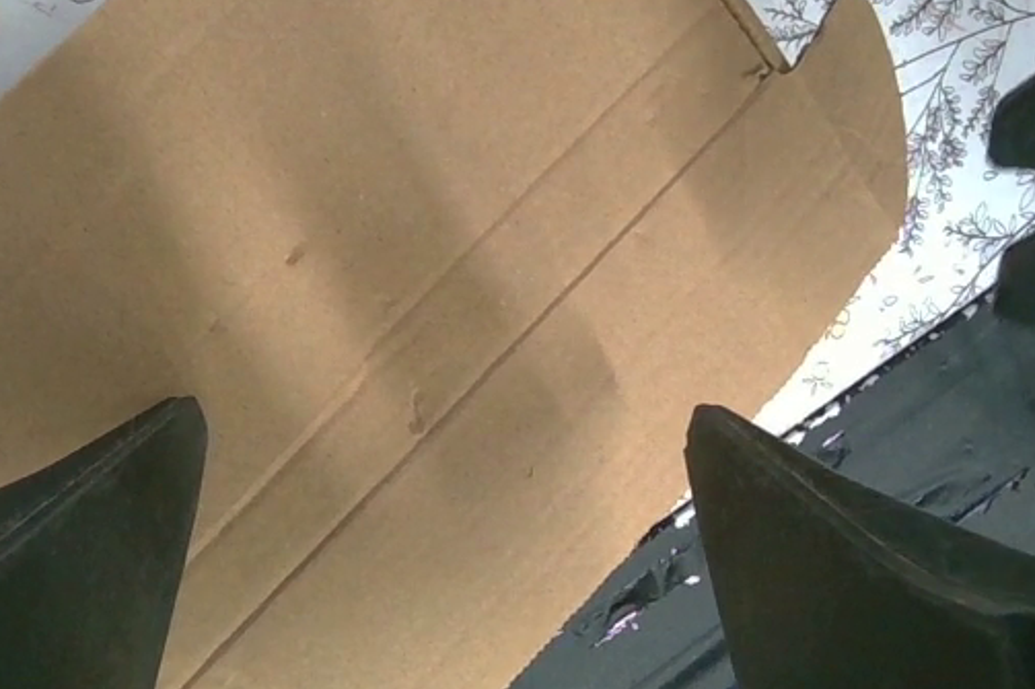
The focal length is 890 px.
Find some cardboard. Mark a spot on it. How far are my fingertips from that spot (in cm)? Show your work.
Where the fingertips would meet: pixel (450, 423), depth ≈ 14.9 cm
Cardboard: pixel (418, 190), depth ≈ 15.7 cm
Ahead = object depth - fingertip depth = 15.7 - 14.9 = 0.8 cm
Right of the fingertips ≈ -0.6 cm
Down from the fingertips ≈ -4.0 cm
Total distance = √(ahead² + right² + down²) = √(0.8² + (-0.6)² + (-4.0)²) = 4.1 cm
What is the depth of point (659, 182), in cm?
16.9
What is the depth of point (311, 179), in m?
0.152
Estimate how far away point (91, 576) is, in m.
0.103
